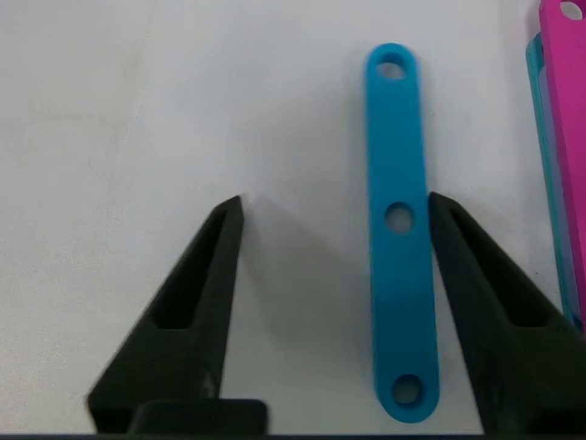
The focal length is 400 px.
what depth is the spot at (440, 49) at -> I'd say 13.9 centimeters.
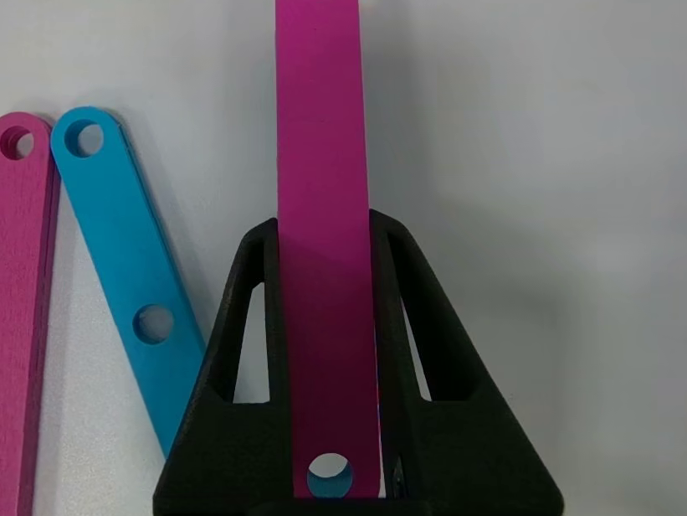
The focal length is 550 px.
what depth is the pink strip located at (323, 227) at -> I'd say 12.1 centimeters.
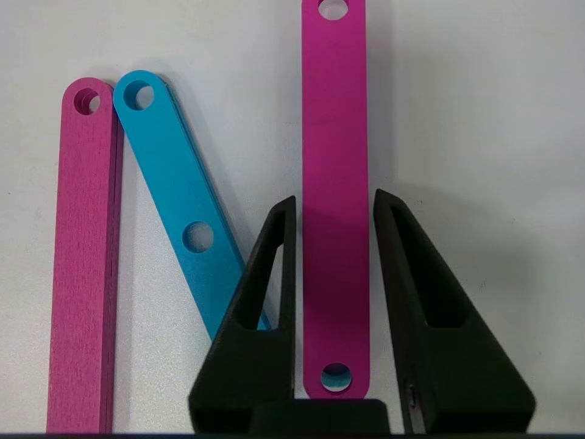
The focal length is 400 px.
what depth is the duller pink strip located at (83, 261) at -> I'd say 13.1 centimeters.
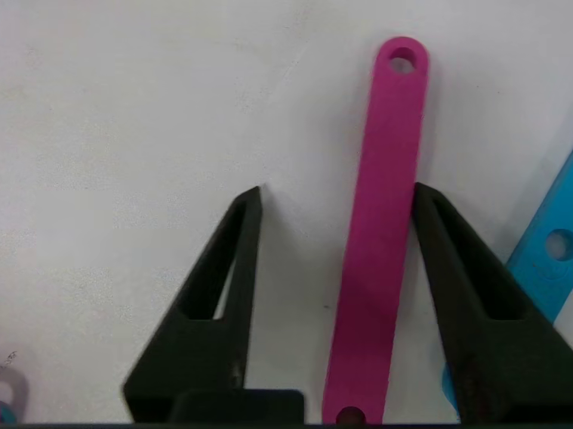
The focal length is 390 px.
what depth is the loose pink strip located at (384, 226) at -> I'd say 11.6 centimeters.
